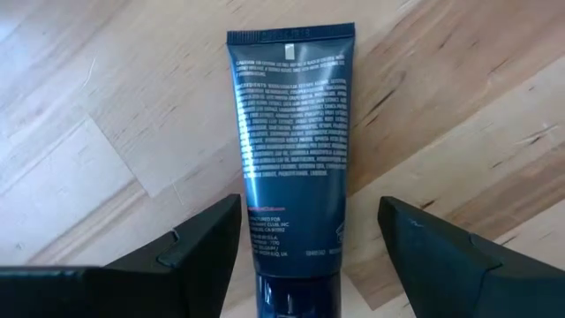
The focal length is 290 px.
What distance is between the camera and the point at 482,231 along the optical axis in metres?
0.10

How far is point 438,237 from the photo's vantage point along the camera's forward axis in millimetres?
71

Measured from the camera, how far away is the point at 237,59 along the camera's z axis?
9.3cm

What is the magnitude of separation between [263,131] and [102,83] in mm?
66

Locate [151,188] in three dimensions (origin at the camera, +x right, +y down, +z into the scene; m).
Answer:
(-0.051, 0.010, 0.110)

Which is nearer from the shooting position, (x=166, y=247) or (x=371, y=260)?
(x=166, y=247)

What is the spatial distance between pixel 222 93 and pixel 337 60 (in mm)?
41

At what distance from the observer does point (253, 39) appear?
0.311 ft

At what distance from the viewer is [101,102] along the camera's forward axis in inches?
4.18

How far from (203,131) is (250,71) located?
0.095 ft

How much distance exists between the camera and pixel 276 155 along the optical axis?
0.09 metres

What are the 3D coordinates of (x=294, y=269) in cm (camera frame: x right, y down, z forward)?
(0.3, 3.5, 9.2)

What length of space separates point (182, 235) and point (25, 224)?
0.09 m

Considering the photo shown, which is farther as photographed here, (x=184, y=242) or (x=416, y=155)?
(x=416, y=155)

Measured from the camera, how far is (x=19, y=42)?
0.10 m

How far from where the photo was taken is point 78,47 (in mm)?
104
